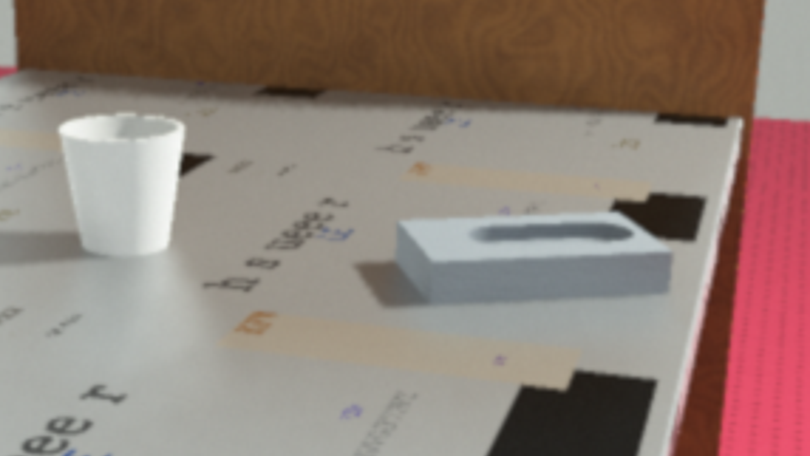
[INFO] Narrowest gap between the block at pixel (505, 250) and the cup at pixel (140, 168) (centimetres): 14.6
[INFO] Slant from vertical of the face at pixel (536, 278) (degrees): 0
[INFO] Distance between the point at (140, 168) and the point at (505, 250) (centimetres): 23.4
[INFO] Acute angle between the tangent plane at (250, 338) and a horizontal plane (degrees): 0
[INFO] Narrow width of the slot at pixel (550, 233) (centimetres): 4.4
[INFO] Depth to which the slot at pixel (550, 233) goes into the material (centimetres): 1.0
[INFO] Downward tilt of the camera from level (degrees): 16
